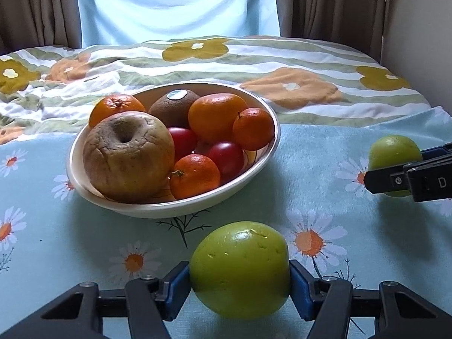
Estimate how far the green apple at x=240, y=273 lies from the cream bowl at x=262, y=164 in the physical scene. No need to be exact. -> 4 in
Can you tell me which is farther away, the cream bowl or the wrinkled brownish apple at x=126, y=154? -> the cream bowl
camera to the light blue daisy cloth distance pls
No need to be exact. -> 8 in
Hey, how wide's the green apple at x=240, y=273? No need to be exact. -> 2 in
